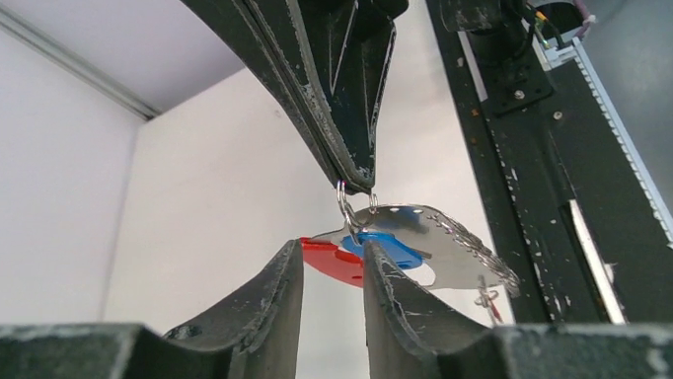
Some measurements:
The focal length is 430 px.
<question>Compute the lateral displacement of the blue tag from the center of the fingertips. I need it in cm.</question>
<answer>Roughly 3.5 cm to the right.</answer>
<question>How far forward until the jaws are level with the blue tag in cm?</question>
<answer>About 2.3 cm, forward only.</answer>
